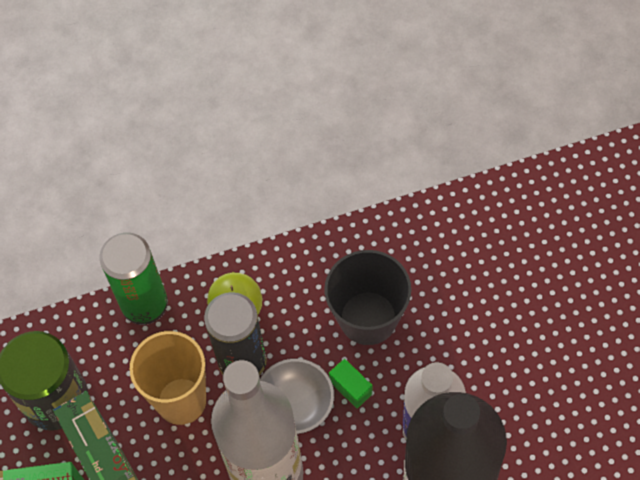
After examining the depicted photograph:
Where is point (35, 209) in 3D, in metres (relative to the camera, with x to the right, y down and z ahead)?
(-0.530, -0.057, 2.464)

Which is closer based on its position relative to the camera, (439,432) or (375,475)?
(439,432)

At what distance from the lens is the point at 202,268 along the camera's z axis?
1500mm

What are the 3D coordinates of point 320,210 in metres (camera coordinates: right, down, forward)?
(0.001, -0.054, 2.441)

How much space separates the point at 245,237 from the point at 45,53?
1.895ft

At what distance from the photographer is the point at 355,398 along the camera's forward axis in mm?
1395

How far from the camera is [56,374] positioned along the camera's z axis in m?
1.33

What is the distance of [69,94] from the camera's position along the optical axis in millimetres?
2571

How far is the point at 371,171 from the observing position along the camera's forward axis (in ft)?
8.11

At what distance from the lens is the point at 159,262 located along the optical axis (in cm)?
240.7

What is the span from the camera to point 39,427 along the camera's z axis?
1.42 meters

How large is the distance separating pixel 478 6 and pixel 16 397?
1.56 metres

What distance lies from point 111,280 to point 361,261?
0.875 feet

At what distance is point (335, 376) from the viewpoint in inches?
55.37

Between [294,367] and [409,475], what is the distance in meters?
0.26

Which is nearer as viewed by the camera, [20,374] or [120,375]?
[20,374]
